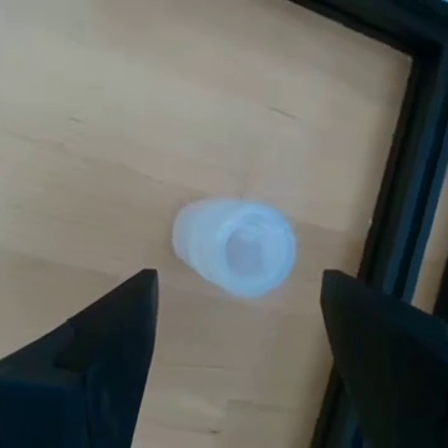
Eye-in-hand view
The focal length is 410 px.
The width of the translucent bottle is 3.0 cm.
